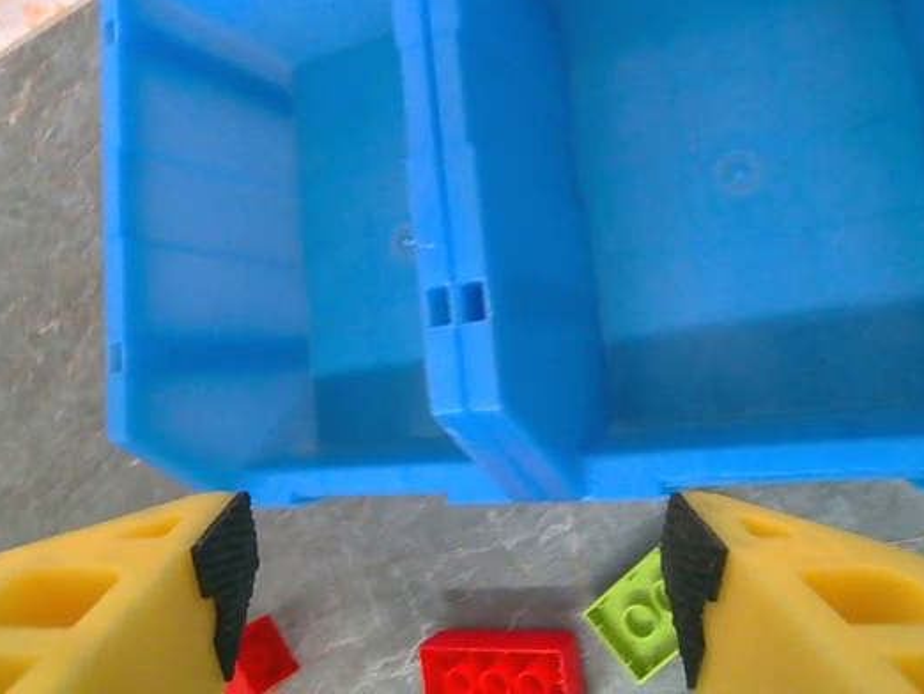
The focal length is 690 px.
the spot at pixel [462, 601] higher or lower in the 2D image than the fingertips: lower
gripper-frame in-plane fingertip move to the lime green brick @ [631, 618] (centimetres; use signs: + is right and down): +6.8, +17.0
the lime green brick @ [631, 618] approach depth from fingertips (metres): 0.112
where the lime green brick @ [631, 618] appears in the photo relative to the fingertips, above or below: below
